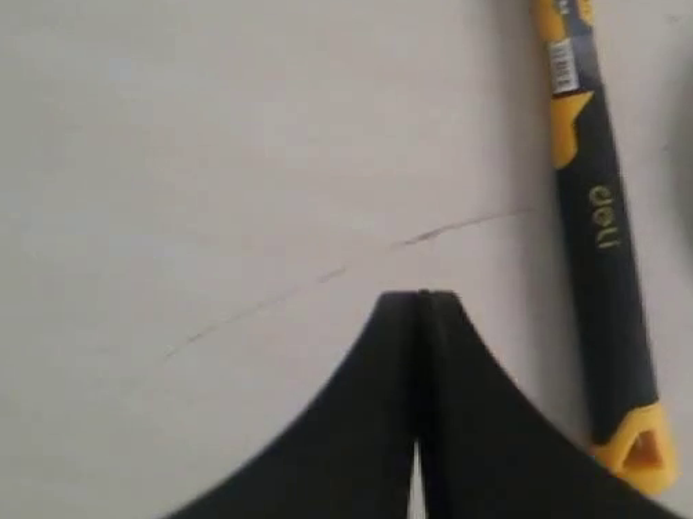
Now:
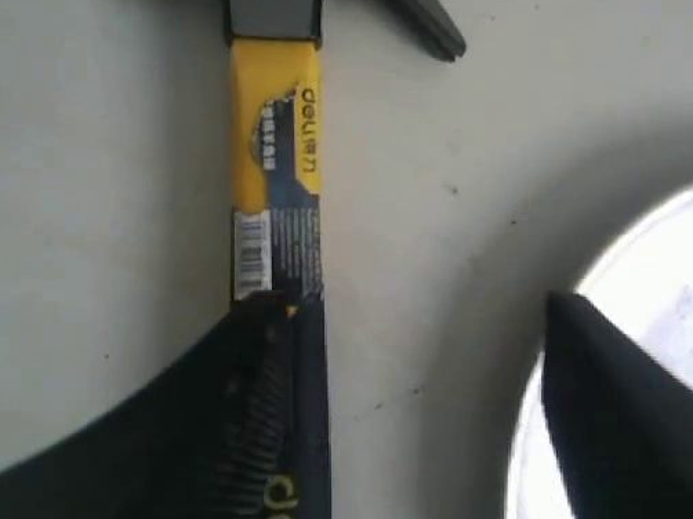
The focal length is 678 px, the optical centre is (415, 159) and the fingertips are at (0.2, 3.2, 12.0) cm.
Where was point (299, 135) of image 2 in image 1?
out of view
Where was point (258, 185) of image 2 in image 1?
[559, 25]
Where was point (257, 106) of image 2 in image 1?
out of view
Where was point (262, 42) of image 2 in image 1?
out of view
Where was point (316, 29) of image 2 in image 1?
out of view
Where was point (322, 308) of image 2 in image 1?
[605, 94]
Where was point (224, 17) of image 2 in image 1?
out of view
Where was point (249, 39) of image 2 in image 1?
out of view
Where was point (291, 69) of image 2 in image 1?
out of view
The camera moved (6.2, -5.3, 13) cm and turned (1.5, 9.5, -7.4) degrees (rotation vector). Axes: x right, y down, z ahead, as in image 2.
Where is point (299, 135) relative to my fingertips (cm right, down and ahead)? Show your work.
In image 1: out of view, so can't triangulate
Depth by eye ≈ 18.4 cm
Right of the camera = (x - centre x) * depth / focal length = (299 - 415) * 18.4 / 678 = -3.1 cm
Down from the camera = (y - centre y) * depth / focal length = (135 - 159) * 18.4 / 678 = -0.7 cm
From the fingertips = (right, down, depth) - fingertips = (-3.1, -0.7, 18.4) - (0.2, 3.2, 12.0) = (-3.3, -3.9, 6.4) cm
Is that point where the fingertips would close? no
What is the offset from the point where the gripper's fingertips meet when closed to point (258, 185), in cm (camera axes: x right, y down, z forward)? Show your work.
In image 1: (559, 25)
Lens distortion: small
Without the rotation = (559, 25) rotated by (-1.5, -9.5, 7.4) degrees = (459, 58)
Disparity in x = 459 - 258 = 201 px
Pixels from centre = 459 - 415 = 44 px
Depth = (focal length * move right - pixels from centre * move ahead) / disparity = (678 * 6.2 - 44 * 13) / 201 = (4203.6 - 572) / 201 = 3631.6 / 201 = 18.1 cm
Right of the camera = (x - centre x) * depth / focal length = (258 - 415) * 18.1 / 678 = -4.2 cm
Down from the camera = (y - centre y) * depth / focal length = (185 - 159) * 18.1 / 678 = 0.7 cm
From the fingertips = (right, down, depth) - fingertips = (-4.2, 0.7, 18.1) - (0.2, 3.2, 12.0) = (-4.4, -2.5, 6.1) cm
Is that point where the fingertips would close? no
